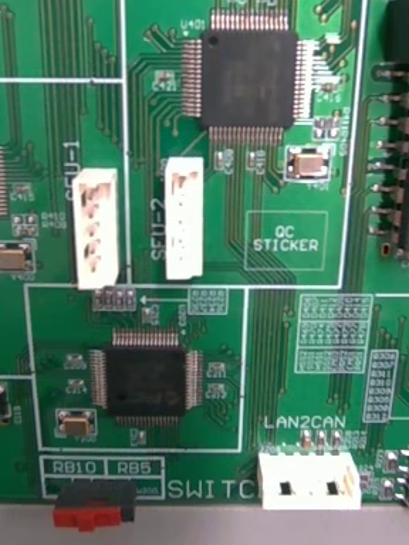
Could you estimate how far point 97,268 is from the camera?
6.2 cm

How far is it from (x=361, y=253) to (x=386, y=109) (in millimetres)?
17

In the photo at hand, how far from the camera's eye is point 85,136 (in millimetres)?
59

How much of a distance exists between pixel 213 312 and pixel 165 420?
0.016 m

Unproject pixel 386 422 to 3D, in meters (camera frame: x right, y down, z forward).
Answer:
(0.024, 0.019, 0.074)

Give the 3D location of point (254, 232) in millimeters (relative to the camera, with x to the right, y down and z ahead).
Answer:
(6, -5, 64)

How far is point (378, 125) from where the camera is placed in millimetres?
60

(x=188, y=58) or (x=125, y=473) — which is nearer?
(x=188, y=58)

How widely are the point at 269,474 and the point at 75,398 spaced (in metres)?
0.027

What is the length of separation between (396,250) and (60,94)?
0.042 metres

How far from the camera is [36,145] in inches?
2.35

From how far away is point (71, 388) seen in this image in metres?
0.071

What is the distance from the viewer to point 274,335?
0.069 meters

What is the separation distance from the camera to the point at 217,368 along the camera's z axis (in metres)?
0.071

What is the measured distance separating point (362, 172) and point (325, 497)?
4.1cm

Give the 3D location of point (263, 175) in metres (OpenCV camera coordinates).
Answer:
(0.007, -0.011, 0.061)

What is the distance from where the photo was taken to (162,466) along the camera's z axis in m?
0.076

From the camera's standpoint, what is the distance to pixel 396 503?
8.0 cm
